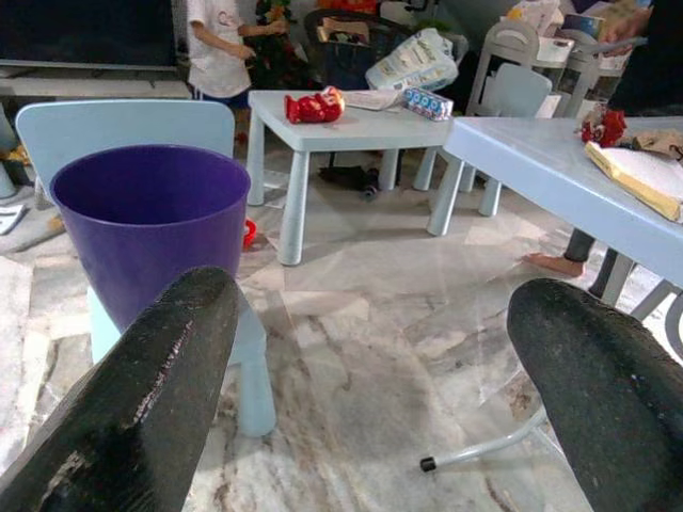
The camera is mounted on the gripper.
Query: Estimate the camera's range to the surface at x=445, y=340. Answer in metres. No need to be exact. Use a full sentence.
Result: The camera is separated from the surface at x=445, y=340 by 1.3 m.
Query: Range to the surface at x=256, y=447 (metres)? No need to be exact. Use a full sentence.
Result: The surface at x=256, y=447 appears at a camera distance of 1.0 m.
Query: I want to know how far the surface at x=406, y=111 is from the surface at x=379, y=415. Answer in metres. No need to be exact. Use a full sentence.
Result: A string stretched from the surface at x=406, y=111 to the surface at x=379, y=415 would measure 1.2 m.
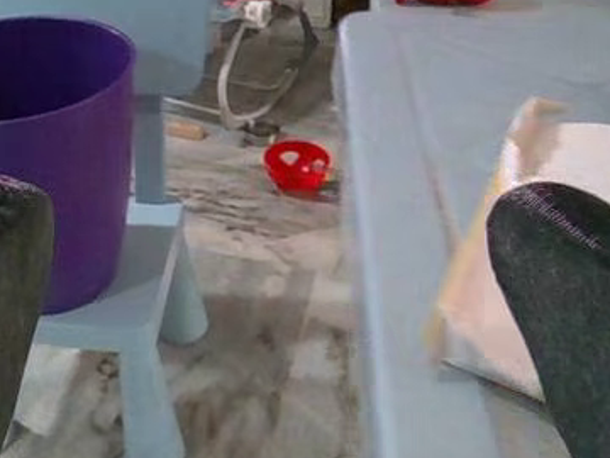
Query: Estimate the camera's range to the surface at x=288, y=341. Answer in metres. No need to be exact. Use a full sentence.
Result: The camera is separated from the surface at x=288, y=341 by 1.3 m.
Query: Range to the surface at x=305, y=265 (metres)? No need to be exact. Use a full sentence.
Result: The surface at x=305, y=265 appears at a camera distance of 1.4 m.
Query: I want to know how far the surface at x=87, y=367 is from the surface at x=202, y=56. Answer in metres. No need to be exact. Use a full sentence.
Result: A string stretched from the surface at x=87, y=367 to the surface at x=202, y=56 would measure 0.6 m.
